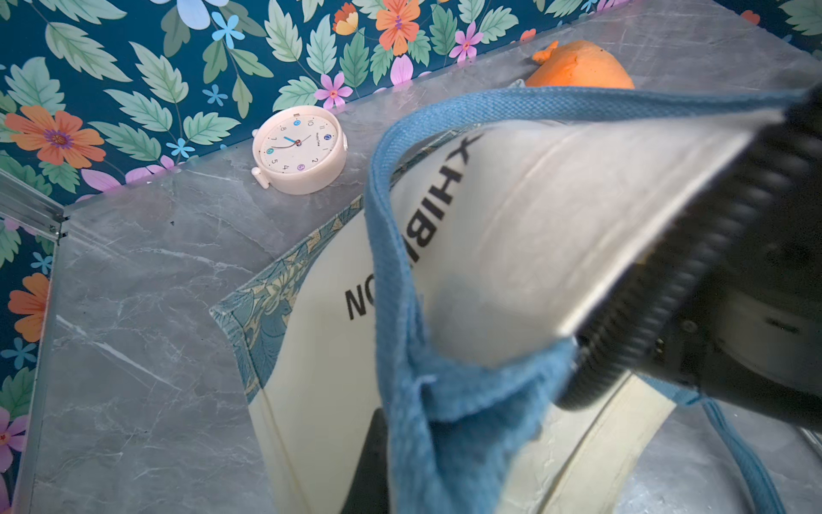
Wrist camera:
Which one is farther, camera-wise: the orange plush toy near [578, 63] or the clock near [301, 143]? the clock
Planning a pinch grasp: is the clock near [301, 143] narrower than the 200 mm finger gap? (Y/N) Y
